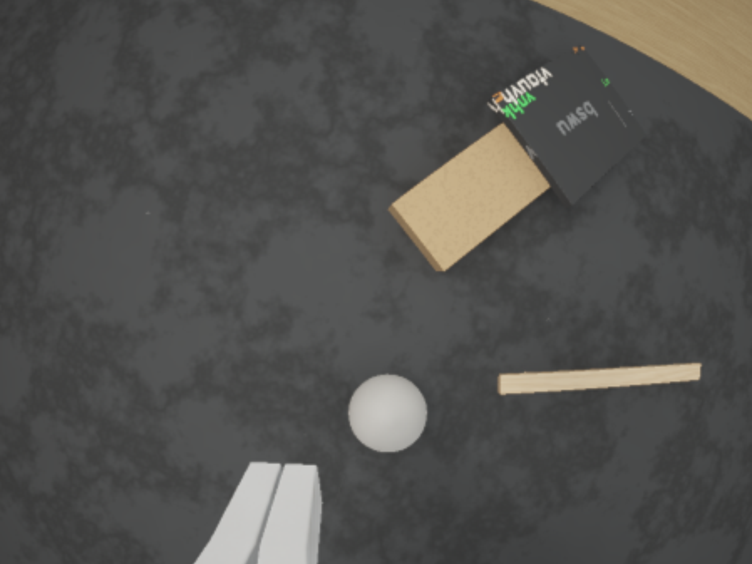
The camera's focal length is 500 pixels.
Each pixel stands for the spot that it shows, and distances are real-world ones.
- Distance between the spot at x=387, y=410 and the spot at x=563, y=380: 0.113 m
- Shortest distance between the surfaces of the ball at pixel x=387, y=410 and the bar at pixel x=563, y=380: 0.048 m
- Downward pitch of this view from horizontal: 85 degrees
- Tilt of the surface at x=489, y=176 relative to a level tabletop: 0 degrees
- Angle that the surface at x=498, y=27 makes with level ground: 0 degrees
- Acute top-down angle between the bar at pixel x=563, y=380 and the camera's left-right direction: 0 degrees
